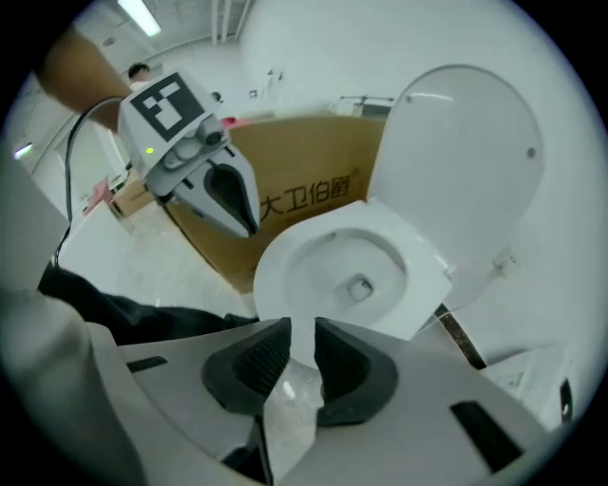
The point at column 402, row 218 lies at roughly 0.357 metres from the camera.
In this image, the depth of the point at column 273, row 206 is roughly 0.404 metres.
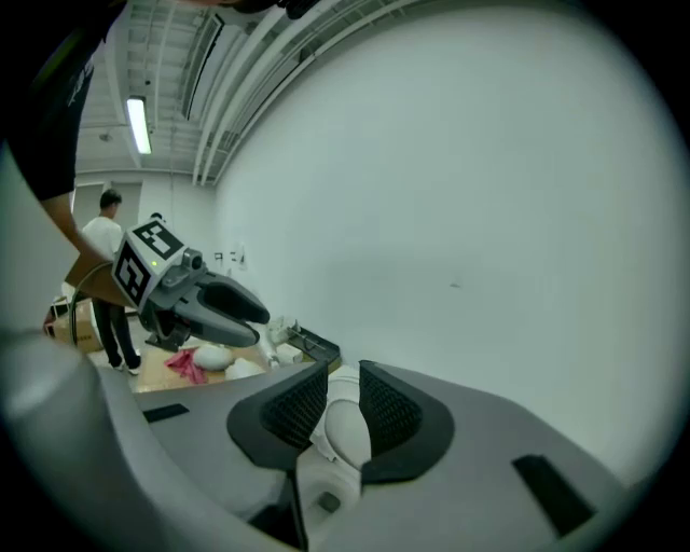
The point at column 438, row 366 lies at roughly 0.440 metres from the camera.
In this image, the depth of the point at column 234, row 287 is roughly 0.203 metres.
